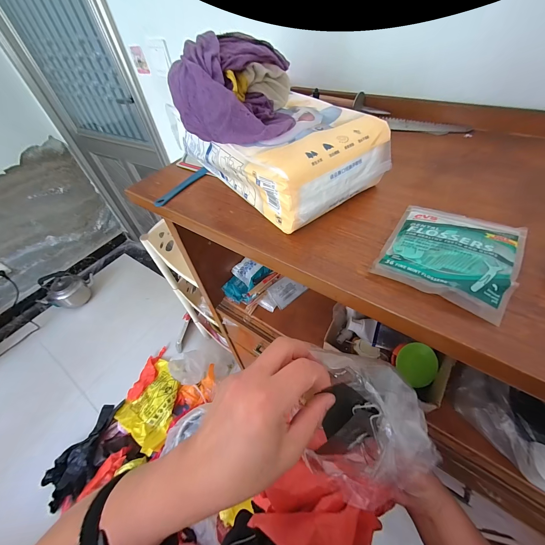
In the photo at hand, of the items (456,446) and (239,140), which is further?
(456,446)

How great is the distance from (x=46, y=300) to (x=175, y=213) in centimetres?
190.9

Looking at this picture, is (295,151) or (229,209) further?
(229,209)

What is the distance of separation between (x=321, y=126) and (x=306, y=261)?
0.527 feet

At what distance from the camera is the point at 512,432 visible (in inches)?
14.91

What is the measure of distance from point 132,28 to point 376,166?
3.010 feet

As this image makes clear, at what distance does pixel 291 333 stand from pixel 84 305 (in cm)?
175.3

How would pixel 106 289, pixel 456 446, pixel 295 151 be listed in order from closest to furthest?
pixel 295 151
pixel 456 446
pixel 106 289

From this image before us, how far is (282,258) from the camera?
0.275m

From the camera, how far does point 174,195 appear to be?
38.0 cm

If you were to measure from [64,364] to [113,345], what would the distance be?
0.889 ft

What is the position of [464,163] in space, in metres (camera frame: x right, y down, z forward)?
(0.276, -0.157, 0.362)

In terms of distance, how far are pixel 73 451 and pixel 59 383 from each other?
39.2 cm

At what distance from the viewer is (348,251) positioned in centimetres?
27.4

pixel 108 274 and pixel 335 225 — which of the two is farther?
pixel 108 274

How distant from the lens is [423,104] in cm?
47.7

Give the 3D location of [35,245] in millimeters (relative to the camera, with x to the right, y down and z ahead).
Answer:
(-1551, -177, 1645)

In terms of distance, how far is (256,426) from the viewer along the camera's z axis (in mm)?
166

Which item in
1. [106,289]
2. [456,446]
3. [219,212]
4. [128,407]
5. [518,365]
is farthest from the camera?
[106,289]

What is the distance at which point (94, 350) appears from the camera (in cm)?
158.8

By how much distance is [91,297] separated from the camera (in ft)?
5.804

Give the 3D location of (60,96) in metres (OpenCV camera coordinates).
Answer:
(-1.101, -0.916, 1.308)

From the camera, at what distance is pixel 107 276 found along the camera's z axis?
1845 millimetres
